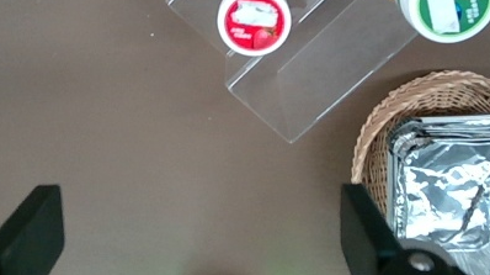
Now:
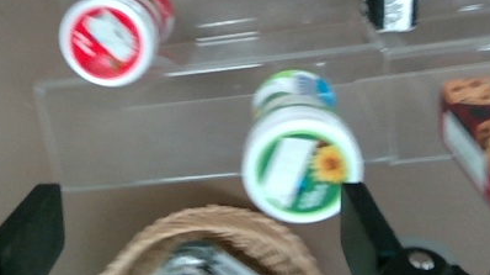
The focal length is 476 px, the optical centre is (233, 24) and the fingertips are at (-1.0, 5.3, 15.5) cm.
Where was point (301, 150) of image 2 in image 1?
out of view
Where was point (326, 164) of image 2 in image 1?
out of view
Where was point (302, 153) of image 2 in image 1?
out of view
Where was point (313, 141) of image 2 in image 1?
out of view
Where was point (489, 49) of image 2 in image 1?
out of view
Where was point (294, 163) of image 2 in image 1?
out of view
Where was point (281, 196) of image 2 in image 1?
[452, 25]
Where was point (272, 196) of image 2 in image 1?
[446, 30]
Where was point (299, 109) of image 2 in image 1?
out of view
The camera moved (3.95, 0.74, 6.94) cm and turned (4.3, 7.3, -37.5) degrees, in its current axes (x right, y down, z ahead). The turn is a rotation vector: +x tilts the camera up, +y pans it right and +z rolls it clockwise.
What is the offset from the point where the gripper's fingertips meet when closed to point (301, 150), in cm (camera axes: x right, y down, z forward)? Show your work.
In image 1: out of view, so can't triangulate
Estimated depth ≈ 22.1 cm
Right of the camera = (x - centre x) · depth / focal length = (301 - 233) · 22.1 / 476 = 3.2 cm
Down from the camera = (y - centre y) · depth / focal length = (150 - 24) · 22.1 / 476 = 5.9 cm
Offset = (right, down, depth) - fingertips = (3.2, 5.9, 22.1) - (-1.0, 5.3, 15.5) = (4.2, 0.6, 6.6) cm
Between the fingers? no
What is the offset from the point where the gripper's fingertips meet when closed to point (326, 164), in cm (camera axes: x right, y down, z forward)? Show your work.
In image 1: out of view, so can't triangulate
Estimated depth ≈ 22.1 cm
Right of the camera = (x - centre x) · depth / focal length = (326 - 233) · 22.1 / 476 = 4.3 cm
Down from the camera = (y - centre y) · depth / focal length = (164 - 24) · 22.1 / 476 = 6.5 cm
Offset = (right, down, depth) - fingertips = (4.3, 6.5, 22.1) - (-1.0, 5.3, 15.5) = (5.3, 1.2, 6.6) cm
Between the fingers? no
